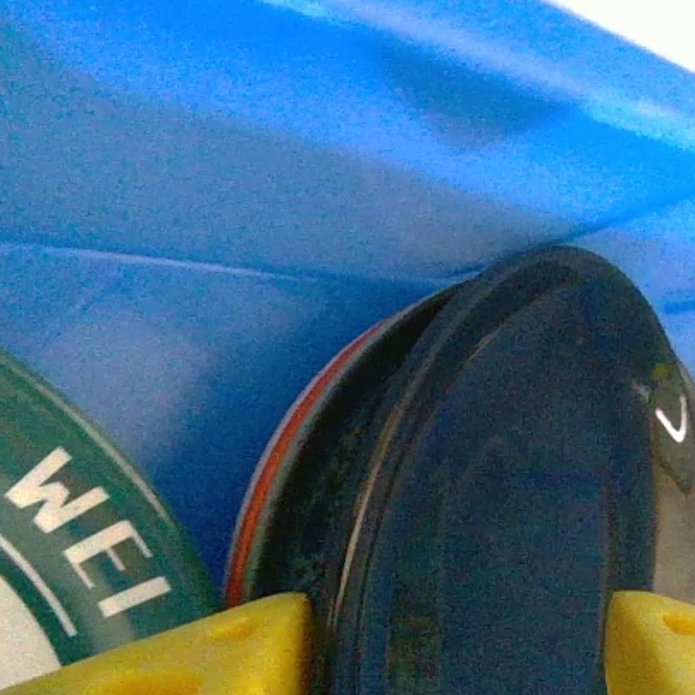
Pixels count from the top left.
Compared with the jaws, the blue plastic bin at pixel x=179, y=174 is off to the left.
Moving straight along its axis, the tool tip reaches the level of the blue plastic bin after 1.1 inches.
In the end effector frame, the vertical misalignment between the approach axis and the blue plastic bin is 2.2 inches up.
